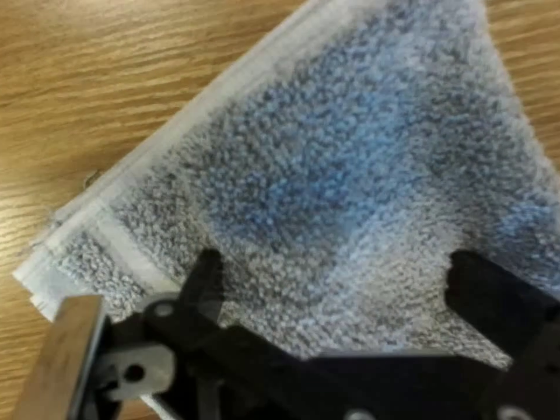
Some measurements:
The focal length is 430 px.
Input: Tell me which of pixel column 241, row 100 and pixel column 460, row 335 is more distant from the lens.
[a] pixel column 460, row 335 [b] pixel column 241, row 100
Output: a
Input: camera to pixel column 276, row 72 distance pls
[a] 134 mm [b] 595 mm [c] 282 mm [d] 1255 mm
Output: a
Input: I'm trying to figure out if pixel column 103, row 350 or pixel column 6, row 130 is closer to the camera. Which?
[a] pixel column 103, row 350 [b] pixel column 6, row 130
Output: a
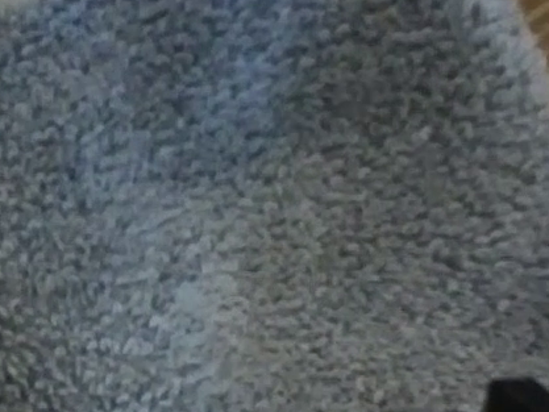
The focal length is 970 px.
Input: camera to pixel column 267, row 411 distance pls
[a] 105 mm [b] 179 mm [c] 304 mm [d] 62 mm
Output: b
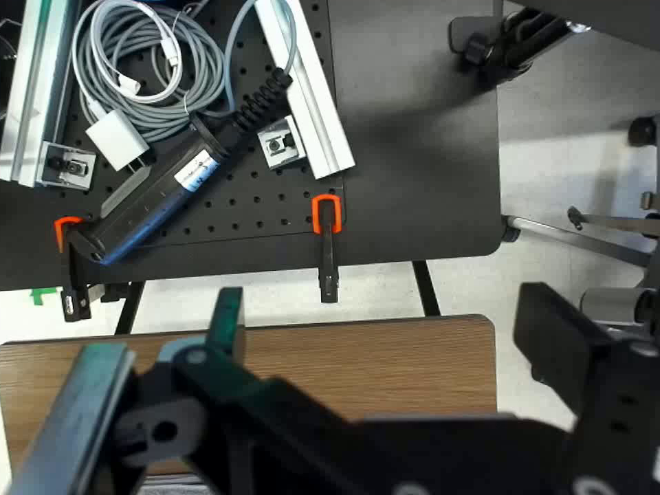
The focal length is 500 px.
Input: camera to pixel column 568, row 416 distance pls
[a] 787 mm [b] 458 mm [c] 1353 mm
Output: c
